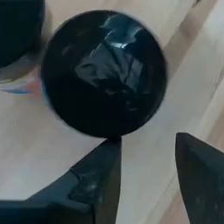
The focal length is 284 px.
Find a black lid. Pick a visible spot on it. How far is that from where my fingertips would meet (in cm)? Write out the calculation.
Where the fingertips would meet: at (145, 146), depth ≈ 11.0 cm
Black lid: at (104, 72), depth ≈ 9.6 cm
Forward = object depth − fingertip depth = 9.6 − 11.0 = -1.4 cm
Right of the fingertips ≈ -1.5 cm
Down from the fingertips ≈ -2.7 cm
Distance = √(forward² + right² + down²) = √((-1.4)² + (-1.5)² + (-2.7)²) = 3.4 cm
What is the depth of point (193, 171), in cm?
8.5
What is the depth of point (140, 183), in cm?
25.2
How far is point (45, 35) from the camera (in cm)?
10.3
